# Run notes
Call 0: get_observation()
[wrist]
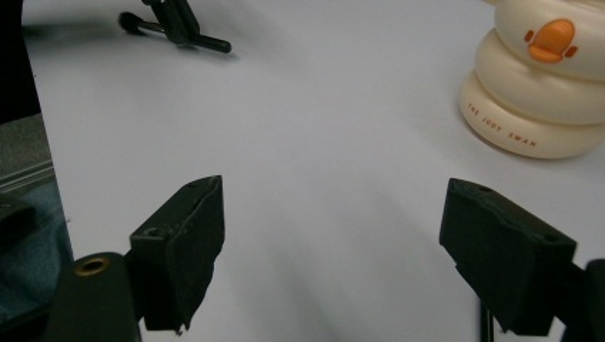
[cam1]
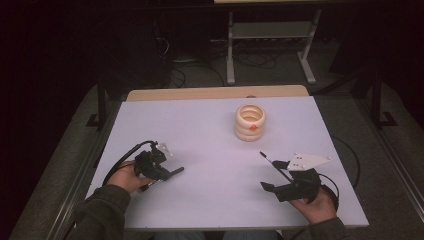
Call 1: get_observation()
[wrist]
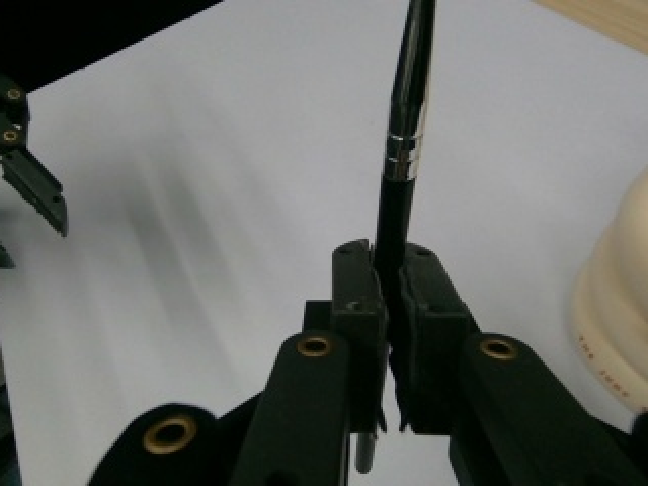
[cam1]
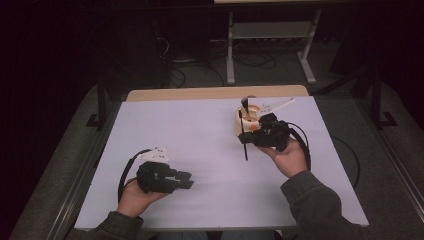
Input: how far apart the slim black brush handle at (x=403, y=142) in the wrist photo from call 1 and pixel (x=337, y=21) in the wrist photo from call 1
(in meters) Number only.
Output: 0.404
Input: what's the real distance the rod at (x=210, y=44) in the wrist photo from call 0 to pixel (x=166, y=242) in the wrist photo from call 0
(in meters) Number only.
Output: 0.293
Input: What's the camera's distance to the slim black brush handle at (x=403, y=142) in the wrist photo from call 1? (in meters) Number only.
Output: 0.080
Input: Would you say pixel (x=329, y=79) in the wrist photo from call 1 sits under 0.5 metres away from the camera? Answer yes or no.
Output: yes
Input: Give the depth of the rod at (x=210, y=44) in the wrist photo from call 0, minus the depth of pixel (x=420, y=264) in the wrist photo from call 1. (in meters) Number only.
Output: 0.218
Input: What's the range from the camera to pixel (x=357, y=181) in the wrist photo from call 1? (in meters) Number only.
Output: 0.313
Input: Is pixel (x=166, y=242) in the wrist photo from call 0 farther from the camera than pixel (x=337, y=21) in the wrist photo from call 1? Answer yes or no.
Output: no
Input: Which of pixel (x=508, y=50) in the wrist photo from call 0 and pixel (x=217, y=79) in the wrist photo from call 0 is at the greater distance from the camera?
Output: pixel (x=217, y=79) in the wrist photo from call 0
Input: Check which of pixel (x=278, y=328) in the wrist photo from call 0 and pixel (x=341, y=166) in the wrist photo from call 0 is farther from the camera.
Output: pixel (x=341, y=166) in the wrist photo from call 0
